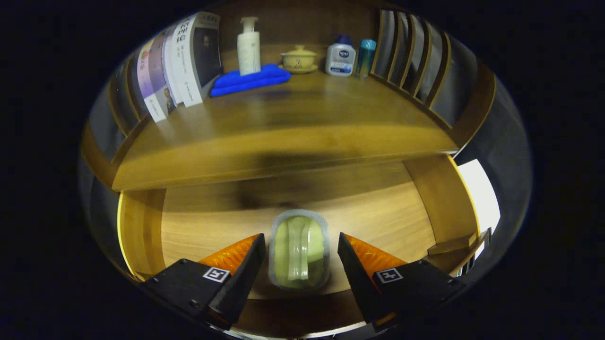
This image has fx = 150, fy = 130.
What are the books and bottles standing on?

A wooden desktop

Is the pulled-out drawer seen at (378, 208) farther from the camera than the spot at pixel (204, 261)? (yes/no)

yes

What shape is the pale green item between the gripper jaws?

Rounded oblong

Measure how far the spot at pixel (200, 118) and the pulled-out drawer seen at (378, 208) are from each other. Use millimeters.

approximately 320mm

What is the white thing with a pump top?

A pump bottle

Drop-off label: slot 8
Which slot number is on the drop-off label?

The drop-off label says slot 8.

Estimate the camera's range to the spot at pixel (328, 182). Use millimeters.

approximately 247mm

